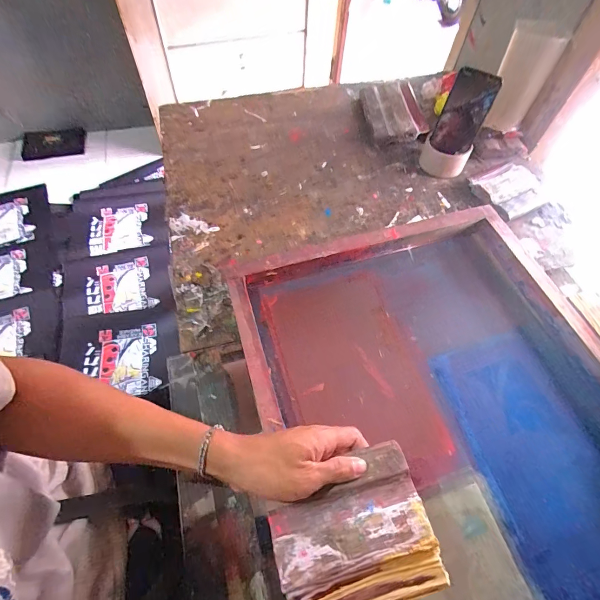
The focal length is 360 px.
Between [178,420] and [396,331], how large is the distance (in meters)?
0.309

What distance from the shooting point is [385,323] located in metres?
0.503

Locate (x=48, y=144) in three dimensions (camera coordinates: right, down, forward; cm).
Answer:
(-127.8, -78.9, 180.4)

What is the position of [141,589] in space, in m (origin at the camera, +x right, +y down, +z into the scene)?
(-0.169, 0.309, 0.379)

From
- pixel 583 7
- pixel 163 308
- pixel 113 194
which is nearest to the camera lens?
pixel 583 7

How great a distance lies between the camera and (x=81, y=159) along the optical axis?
1.816m

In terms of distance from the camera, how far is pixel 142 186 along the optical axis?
1574mm

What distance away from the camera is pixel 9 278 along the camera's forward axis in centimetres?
132.7

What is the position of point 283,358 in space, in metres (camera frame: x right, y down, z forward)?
(-0.022, 0.079, 0.479)

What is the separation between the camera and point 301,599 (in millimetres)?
278

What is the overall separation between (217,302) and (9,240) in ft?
4.530

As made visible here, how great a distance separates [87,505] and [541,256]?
730mm

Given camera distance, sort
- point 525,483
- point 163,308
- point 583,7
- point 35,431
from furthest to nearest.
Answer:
point 163,308, point 583,7, point 525,483, point 35,431

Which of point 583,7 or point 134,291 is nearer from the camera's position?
point 583,7

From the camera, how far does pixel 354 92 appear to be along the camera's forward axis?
812mm

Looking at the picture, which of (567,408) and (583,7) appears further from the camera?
(583,7)

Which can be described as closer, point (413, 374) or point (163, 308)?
point (413, 374)

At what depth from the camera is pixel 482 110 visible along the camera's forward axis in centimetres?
60.2

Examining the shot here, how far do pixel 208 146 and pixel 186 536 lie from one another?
2.092 ft

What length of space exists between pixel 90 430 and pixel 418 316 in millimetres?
417

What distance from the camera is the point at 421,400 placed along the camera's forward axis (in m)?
0.451

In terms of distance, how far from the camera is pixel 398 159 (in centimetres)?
66.9

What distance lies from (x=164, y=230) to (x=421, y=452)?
4.251 ft
